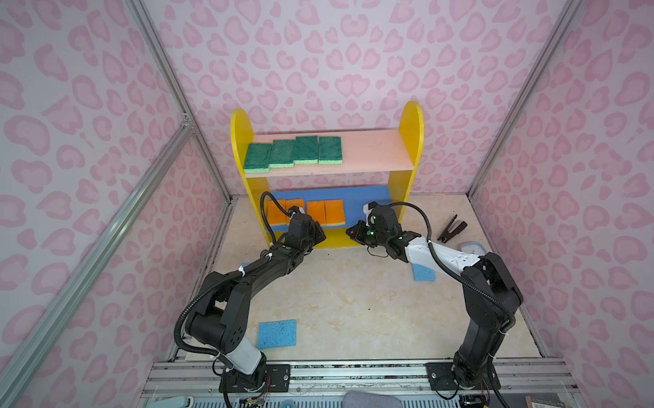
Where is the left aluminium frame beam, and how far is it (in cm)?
(172, 148), 82.6 cm
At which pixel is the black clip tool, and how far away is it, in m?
(447, 235), 1.050 m
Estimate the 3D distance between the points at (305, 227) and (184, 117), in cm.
63.4
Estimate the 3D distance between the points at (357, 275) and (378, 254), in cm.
20.2
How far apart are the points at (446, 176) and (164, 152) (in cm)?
112.5
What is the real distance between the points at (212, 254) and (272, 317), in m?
0.402
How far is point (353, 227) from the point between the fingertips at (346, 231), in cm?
4.2
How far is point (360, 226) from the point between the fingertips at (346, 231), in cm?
11.1
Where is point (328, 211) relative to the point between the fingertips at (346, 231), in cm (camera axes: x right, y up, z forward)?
-6.7, 7.2, 5.7
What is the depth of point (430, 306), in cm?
89.0
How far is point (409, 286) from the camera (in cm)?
93.5
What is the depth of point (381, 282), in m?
0.948
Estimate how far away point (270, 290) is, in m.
0.933
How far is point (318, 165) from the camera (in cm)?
74.6
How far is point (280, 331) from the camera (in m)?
0.823
